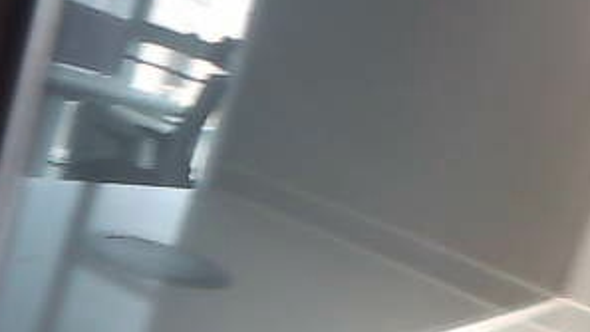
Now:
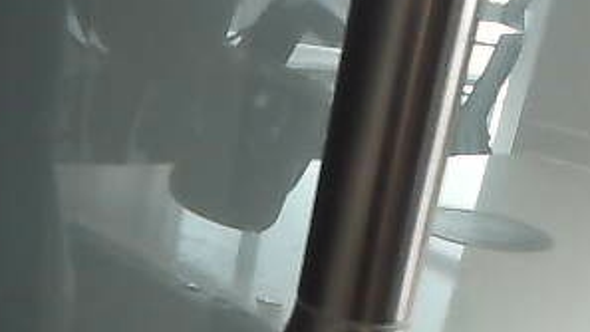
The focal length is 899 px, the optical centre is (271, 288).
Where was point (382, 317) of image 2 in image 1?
out of view
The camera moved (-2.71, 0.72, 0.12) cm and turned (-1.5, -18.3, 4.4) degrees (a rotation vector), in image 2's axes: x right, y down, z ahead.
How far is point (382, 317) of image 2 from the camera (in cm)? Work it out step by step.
In image 1: out of view, so can't triangulate
Depth ≈ 17.5 cm
